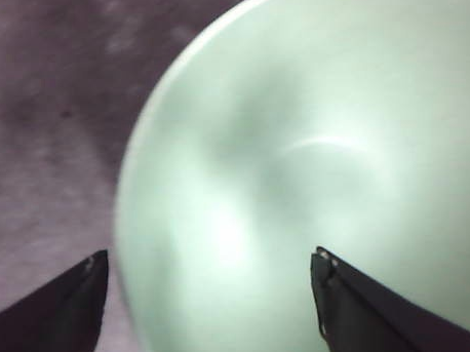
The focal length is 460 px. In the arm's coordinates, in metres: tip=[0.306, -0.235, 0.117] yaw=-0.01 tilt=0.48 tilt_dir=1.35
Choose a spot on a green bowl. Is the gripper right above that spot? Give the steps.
Green bowl: at (348, 115)
Spot straight below the gripper: (196, 252)
Error right in the image ≈ 0.072 m
Error up in the image ≈ 0.061 m
Image right, in the arm's axes = (cos(yaw), sin(yaw)) = (cos(-0.01), sin(-0.01)) = (1.000, -0.010)
Image up, in the arm's axes = (-sin(yaw), cos(yaw)) = (0.010, 1.000)
Move = error right × image right + error up × image up = 0.072 × (1.000, -0.010) + 0.061 × (0.010, 1.000) = (0.073, 0.060) m
Goal = tip + move = (0.306, -0.235) + (0.073, 0.060) = (0.379, -0.175) m
Length of the move = √(0.073² + 0.060²) = 0.094 m
Lined up (within 0.02 m)? 0.094 ≥ 0.02, so no
